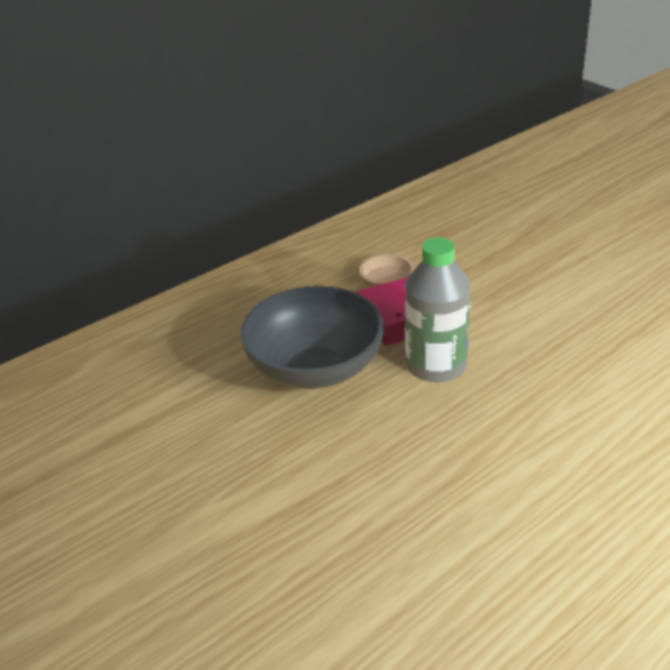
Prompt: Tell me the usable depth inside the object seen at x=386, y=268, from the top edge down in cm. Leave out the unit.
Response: 1.2

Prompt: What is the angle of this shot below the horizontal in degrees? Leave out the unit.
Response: 38

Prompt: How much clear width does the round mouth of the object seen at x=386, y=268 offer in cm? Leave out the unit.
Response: 5.6

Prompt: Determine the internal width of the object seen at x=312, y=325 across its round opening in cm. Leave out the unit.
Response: 13.1

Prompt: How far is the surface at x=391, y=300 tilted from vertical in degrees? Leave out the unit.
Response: 90

